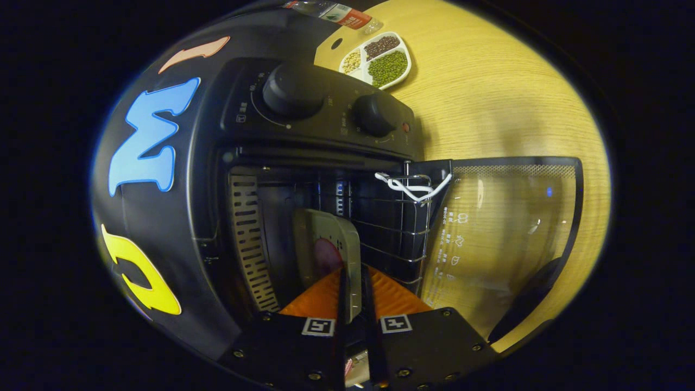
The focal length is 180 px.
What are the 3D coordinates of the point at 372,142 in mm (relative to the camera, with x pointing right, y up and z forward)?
(17, 45, 115)

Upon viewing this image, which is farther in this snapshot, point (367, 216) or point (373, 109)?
point (367, 216)

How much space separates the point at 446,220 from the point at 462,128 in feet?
0.344

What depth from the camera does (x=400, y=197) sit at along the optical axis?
5.52 inches

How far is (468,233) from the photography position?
0.440 feet

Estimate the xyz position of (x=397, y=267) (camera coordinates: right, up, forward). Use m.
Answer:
(0.046, -0.072, 0.146)

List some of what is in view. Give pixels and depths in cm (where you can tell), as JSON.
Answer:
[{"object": "wire rack", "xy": [397, 228]}, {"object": "white clip", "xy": [412, 191]}, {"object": "wooden table", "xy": [500, 108]}, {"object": "black electric oven", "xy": [327, 108], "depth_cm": 9.0}, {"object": "cream plate", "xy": [327, 239]}]

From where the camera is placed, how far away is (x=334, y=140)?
0.096 metres

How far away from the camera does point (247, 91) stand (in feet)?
0.192

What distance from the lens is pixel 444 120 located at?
14.0 cm

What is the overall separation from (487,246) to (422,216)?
0.263 feet

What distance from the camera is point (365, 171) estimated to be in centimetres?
12.9

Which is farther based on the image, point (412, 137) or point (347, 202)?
point (347, 202)

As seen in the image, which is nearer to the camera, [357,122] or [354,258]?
[357,122]

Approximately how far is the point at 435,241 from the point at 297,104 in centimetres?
18.2

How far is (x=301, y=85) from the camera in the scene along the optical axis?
0.069 m

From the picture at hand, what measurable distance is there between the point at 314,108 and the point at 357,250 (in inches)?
4.62

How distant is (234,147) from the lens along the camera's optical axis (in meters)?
0.067
